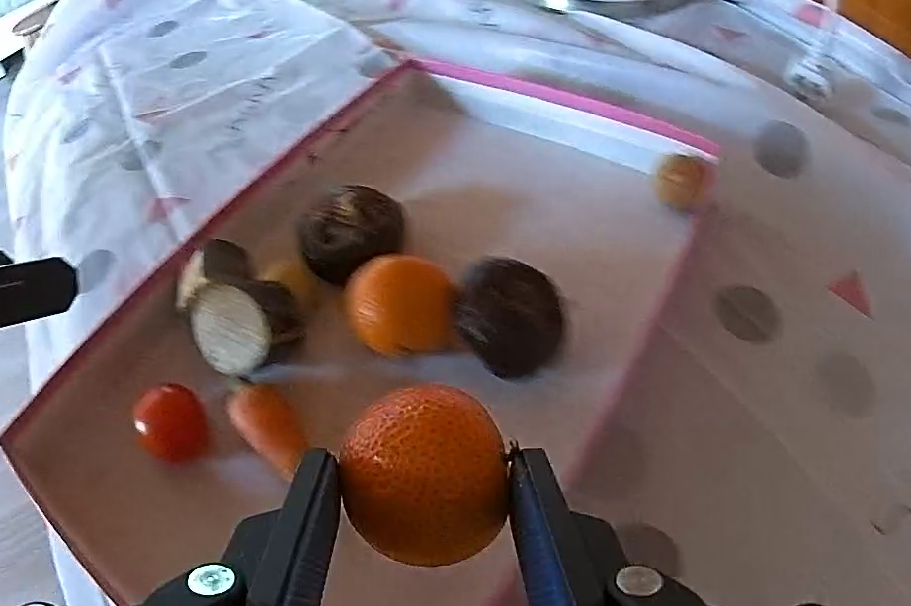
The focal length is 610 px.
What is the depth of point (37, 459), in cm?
21.3
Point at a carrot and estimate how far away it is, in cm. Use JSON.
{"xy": [263, 417], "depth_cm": 20.4}
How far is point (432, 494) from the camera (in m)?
0.111
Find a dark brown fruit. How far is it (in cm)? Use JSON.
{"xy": [510, 315], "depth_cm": 20.9}
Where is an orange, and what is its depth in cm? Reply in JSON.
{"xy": [422, 462], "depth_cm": 11.2}
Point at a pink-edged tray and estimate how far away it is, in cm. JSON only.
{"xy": [493, 164], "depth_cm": 30.4}
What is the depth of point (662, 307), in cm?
24.0
